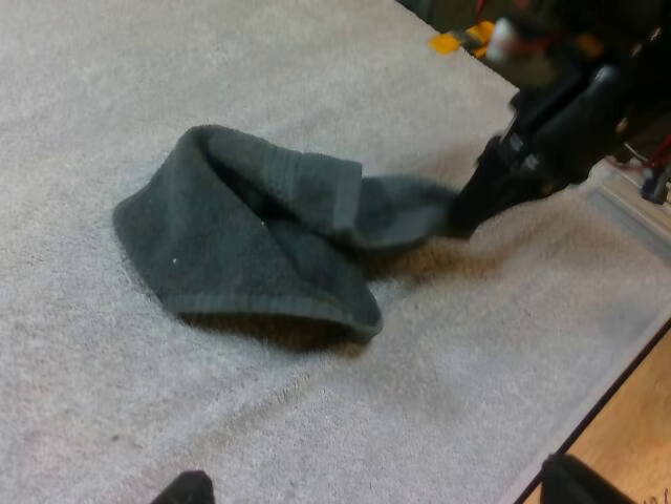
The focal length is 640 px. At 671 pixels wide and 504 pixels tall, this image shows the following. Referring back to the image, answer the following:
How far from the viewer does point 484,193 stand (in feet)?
1.326

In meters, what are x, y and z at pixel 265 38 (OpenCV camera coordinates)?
(-0.084, -0.225, 0.641)

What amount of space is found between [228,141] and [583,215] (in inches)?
13.53

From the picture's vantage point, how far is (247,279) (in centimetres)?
40.7

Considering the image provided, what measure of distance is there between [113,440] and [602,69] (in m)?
0.336

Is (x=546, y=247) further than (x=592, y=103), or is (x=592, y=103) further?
(x=546, y=247)

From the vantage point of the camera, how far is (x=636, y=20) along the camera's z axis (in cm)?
32.3

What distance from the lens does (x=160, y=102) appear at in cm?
54.3

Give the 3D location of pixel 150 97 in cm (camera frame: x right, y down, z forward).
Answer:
(-16.8, -14.1, 54.3)

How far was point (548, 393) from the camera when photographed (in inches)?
18.21

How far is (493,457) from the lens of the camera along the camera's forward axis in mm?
419

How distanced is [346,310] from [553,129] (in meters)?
0.171

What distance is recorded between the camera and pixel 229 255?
1.363 feet

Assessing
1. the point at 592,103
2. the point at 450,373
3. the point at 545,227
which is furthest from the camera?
the point at 545,227

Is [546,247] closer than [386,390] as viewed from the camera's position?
No

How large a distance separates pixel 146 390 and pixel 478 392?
22.1 cm

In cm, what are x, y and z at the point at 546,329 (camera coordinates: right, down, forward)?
(15.4, 5.1, 50.1)

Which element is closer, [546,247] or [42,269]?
[42,269]

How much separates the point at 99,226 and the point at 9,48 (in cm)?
20.5

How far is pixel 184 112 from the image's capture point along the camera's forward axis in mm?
543

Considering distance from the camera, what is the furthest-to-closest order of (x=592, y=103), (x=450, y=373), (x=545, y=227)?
(x=545, y=227)
(x=450, y=373)
(x=592, y=103)

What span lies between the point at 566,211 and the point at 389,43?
268 millimetres

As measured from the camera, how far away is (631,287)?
1.826 ft
